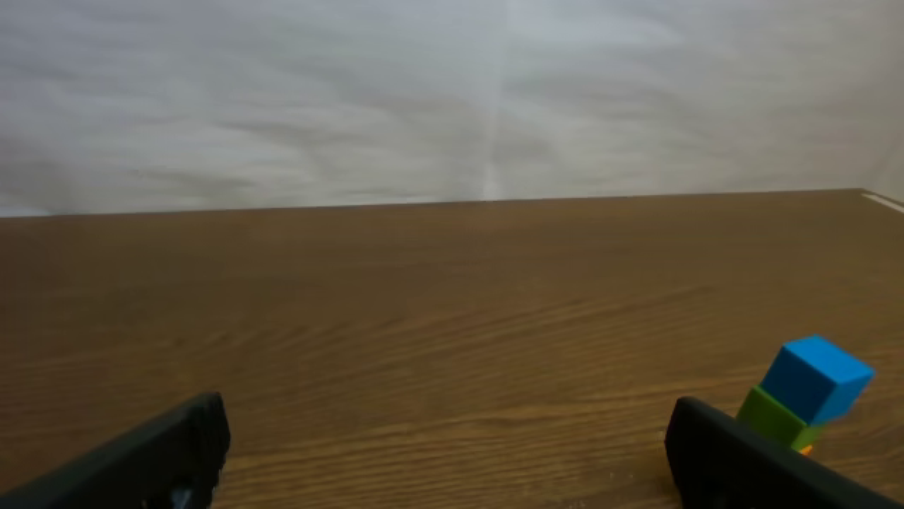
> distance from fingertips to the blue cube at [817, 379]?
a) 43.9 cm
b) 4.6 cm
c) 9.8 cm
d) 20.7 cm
d)
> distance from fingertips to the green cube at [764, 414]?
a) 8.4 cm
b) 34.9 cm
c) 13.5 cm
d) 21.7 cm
d)
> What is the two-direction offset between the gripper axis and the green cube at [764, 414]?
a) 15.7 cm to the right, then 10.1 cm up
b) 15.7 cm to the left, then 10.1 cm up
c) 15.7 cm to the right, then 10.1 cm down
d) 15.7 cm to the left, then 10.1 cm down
c)
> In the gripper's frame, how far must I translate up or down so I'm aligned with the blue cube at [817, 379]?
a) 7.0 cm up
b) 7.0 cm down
b)
